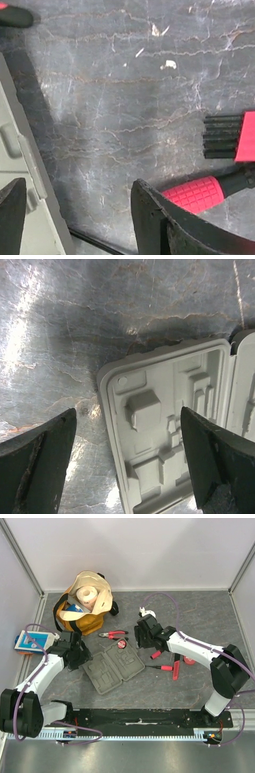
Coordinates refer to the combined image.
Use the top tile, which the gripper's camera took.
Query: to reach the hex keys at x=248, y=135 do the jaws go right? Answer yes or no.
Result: Yes.
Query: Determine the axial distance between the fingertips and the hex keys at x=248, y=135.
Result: 6.0 centimeters in the pointing direction.
